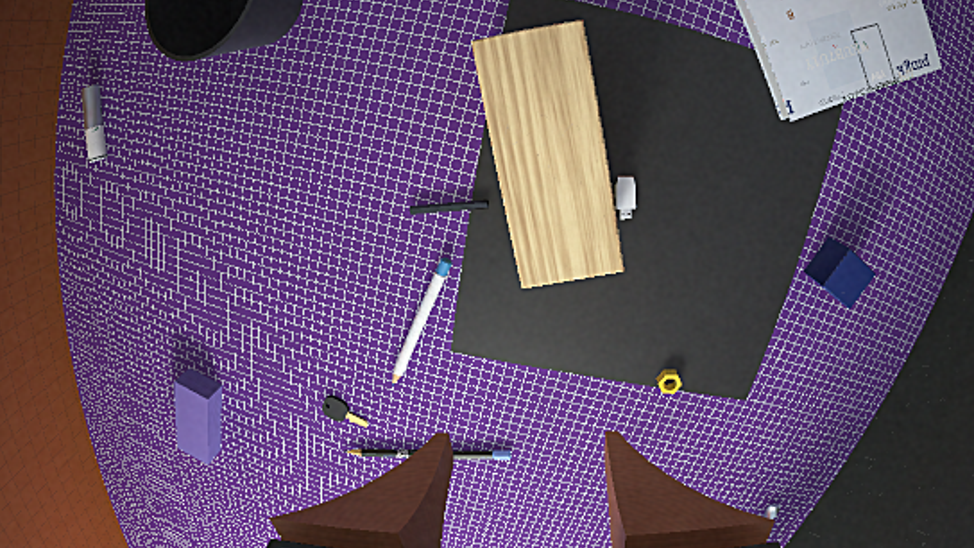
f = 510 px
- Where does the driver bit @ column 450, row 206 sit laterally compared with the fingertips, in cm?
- 6.3 cm to the left
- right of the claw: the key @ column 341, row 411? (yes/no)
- No
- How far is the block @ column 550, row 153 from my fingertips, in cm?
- Approx. 16.3 cm
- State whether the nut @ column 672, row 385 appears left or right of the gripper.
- Right
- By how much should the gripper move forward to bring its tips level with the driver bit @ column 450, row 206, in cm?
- Approx. 22.2 cm
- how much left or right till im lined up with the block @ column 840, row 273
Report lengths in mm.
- 202 mm to the right
